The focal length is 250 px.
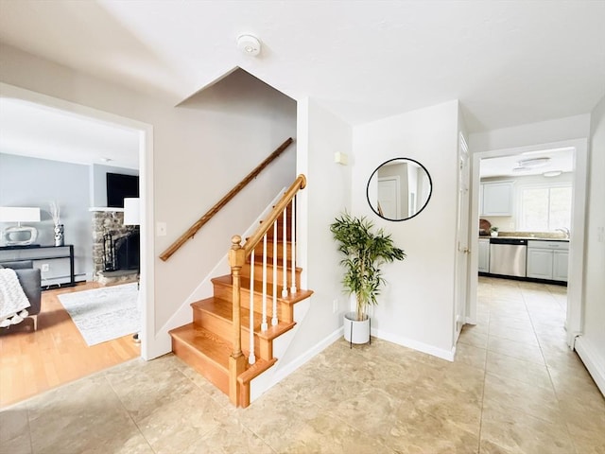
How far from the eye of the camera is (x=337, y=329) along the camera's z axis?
260 cm

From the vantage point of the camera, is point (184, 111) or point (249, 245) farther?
point (184, 111)

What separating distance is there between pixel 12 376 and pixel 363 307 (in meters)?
2.97

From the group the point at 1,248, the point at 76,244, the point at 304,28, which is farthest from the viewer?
the point at 76,244

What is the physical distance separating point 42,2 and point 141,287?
1908mm

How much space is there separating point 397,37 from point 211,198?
2.08 meters

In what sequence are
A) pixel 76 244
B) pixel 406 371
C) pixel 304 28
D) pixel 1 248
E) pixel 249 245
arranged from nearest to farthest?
pixel 304 28 < pixel 249 245 < pixel 406 371 < pixel 1 248 < pixel 76 244

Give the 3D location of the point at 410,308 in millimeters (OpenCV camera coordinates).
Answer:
(1075, 812, 2463)

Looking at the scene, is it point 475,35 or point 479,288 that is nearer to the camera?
point 475,35

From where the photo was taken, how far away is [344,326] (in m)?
2.56

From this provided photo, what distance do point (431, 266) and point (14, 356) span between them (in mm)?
3871

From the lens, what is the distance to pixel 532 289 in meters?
4.53

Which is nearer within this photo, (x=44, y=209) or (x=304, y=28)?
(x=304, y=28)

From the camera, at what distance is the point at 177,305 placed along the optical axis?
2.37 meters

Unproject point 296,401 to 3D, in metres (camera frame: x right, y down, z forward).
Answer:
(-0.04, 1.20, 1.71)

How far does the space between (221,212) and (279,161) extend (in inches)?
46.5

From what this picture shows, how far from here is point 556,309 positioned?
3.53m

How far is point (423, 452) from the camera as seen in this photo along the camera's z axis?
1.34 metres

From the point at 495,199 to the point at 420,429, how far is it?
19.8 feet

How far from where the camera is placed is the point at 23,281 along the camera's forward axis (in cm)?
271

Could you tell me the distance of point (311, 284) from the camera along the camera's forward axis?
223cm

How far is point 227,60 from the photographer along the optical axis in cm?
164

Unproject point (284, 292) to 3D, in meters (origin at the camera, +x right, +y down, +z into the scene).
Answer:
(-0.15, 0.53, 2.01)
